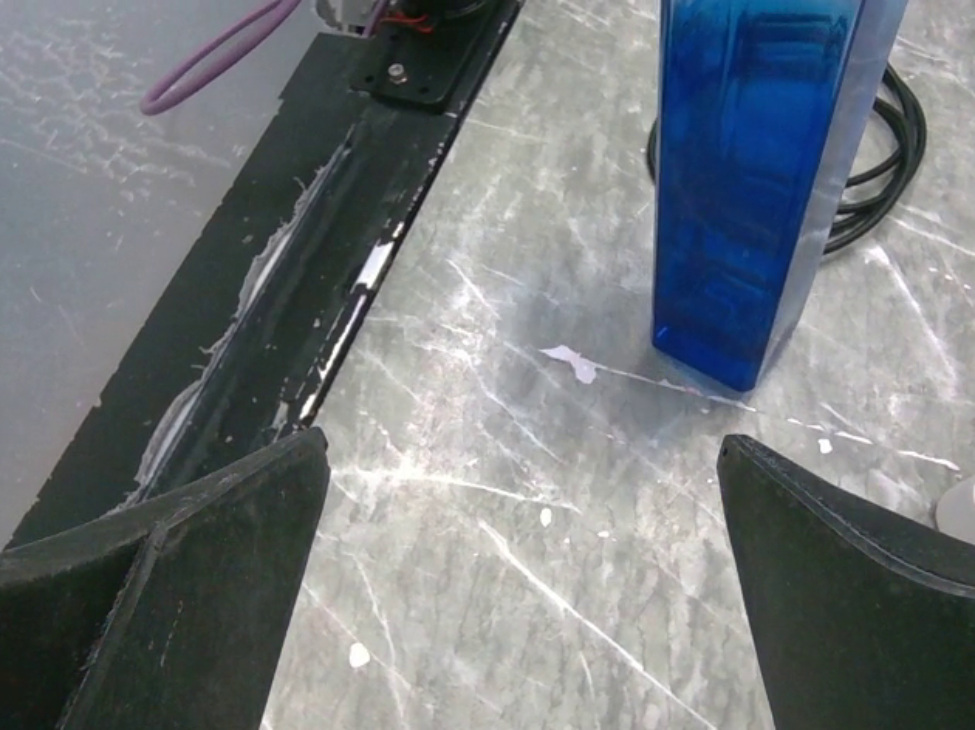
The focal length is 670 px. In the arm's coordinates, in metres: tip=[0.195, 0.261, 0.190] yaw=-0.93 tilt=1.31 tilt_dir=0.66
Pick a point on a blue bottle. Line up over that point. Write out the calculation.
Blue bottle: at (771, 62)
Spot straight below the gripper: (556, 574)
Error right in the picture ~ 0.072 m
Error up in the picture ~ 0.116 m
Picture right, in the arm's axes = (cos(yaw), sin(yaw)) = (cos(-0.93), sin(-0.93)) = (0.598, -0.802)
Picture up, in the arm's axes = (-sin(yaw), cos(yaw)) = (0.802, 0.598)
Move = error right * picture right + error up * picture up = 0.072 * (0.598, -0.802) + 0.116 * (0.802, 0.598) = (0.136, 0.012) m
New position = tip + move = (0.195, 0.261) + (0.136, 0.012) = (0.331, 0.273) m
Length of the move = sqrt(0.136**2 + 0.012**2) = 0.137 m
Lined up to begin with (within 0.02 m)? 0.137 >= 0.02, so no
